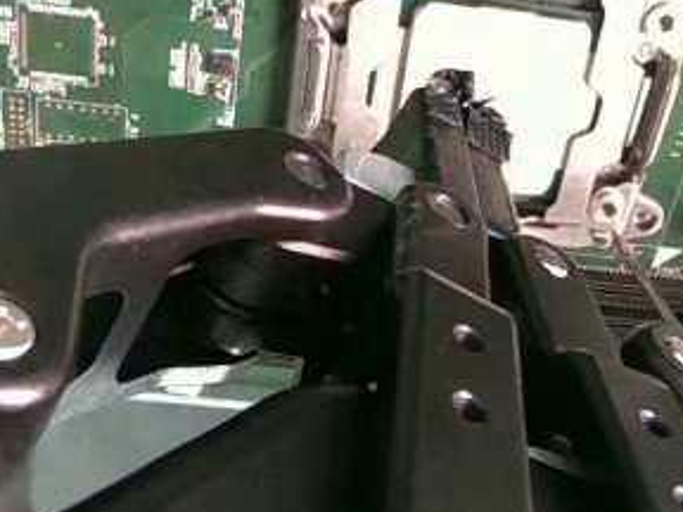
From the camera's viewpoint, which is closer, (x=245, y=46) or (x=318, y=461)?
(x=318, y=461)

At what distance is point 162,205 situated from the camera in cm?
9.5

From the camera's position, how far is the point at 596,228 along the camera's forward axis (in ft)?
0.730

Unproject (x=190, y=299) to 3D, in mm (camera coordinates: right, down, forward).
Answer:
(-17, 5, 108)

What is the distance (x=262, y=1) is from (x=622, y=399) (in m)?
0.131

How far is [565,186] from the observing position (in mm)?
214

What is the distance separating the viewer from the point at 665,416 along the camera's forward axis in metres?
0.096

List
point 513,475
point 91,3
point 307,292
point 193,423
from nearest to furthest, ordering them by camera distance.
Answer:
point 513,475
point 307,292
point 91,3
point 193,423

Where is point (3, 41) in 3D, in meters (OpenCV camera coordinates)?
(-0.073, -0.046, 0.201)

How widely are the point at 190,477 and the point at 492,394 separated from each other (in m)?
0.029

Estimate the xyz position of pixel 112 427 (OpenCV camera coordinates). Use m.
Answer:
(-0.056, 0.042, 0.234)

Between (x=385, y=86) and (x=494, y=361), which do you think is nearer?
(x=494, y=361)

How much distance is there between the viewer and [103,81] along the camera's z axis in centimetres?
20.7

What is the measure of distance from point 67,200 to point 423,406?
3.8cm

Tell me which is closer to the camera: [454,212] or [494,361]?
[494,361]

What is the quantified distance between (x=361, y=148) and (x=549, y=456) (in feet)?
0.390

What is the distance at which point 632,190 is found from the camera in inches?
8.56

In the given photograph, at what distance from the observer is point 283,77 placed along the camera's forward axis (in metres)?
0.206

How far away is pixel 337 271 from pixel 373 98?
95 mm

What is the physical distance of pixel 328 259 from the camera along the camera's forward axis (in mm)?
112

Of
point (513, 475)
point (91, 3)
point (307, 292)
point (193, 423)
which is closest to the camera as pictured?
point (513, 475)

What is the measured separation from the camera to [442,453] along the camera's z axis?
77mm

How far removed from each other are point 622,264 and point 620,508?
15.7 centimetres
